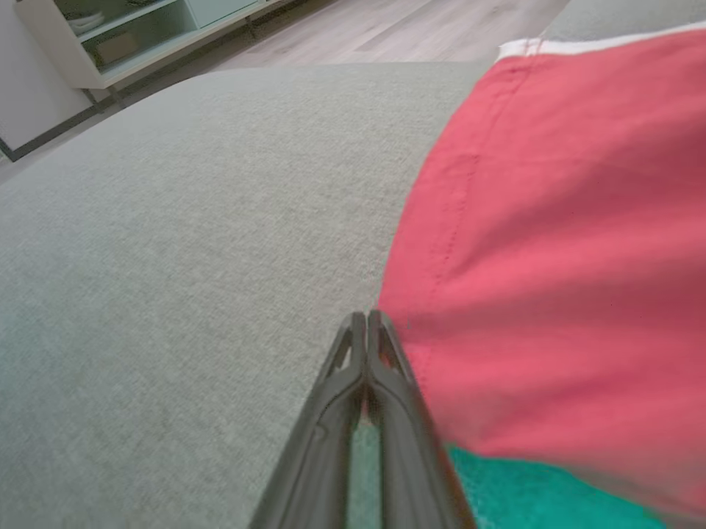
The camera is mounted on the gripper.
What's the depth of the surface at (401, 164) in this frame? The image puts the surface at (401, 164) at a depth of 19.1 cm.
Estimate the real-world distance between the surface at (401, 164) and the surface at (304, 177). From the surface at (401, 164) to the surface at (304, 177) it is 5.5 cm.
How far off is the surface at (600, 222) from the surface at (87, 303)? The real-world distance between the surface at (87, 303) and the surface at (600, 222) is approximately 22.3 cm.
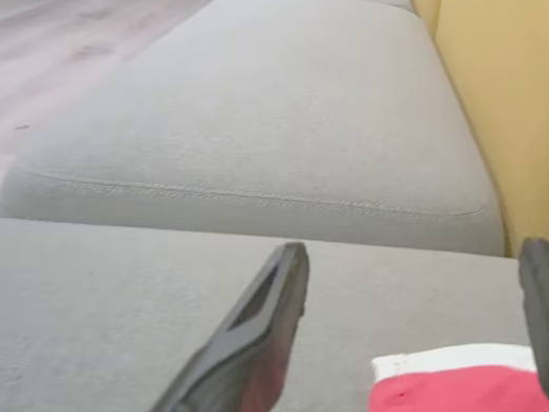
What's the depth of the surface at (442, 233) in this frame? The image puts the surface at (442, 233) at a depth of 54.8 cm.
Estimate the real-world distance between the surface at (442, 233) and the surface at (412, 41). From the surface at (442, 233) to the surface at (412, 41) it is 68.9 cm.
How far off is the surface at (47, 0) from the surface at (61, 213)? The real-world distance between the surface at (61, 213) and the surface at (47, 0) is approximately 238.2 cm.
